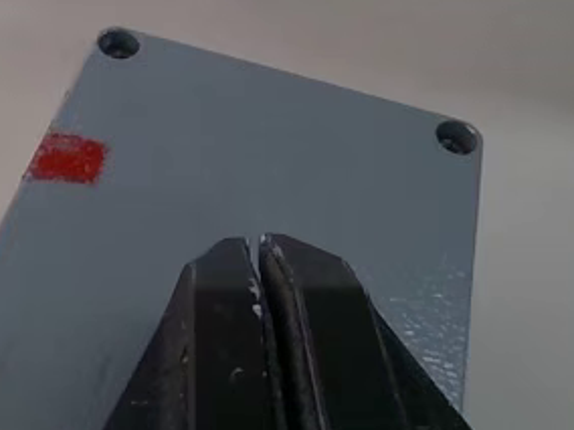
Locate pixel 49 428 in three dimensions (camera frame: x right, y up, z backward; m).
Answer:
(-0.030, -0.027, -0.099)

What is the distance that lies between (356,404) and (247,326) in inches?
0.49

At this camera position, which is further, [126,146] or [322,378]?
[126,146]

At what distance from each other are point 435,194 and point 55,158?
0.201 ft

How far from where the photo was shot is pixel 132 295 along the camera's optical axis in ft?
0.37

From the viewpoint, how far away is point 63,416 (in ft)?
0.33

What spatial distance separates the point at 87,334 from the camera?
0.11 m

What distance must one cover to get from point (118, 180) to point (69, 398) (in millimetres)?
36

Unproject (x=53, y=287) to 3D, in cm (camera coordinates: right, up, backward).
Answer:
(-3.3, -1.0, -10.9)

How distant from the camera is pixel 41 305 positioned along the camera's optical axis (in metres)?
0.11

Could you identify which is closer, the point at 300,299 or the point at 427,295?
the point at 300,299

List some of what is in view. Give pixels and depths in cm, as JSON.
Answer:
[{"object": "grey lid", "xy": [241, 190], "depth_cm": 12.6}]

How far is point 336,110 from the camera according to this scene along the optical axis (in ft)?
0.46

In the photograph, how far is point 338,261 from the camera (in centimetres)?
8.7

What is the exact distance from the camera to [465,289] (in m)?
0.12

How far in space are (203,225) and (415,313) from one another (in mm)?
33

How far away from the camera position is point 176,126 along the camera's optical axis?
0.428ft
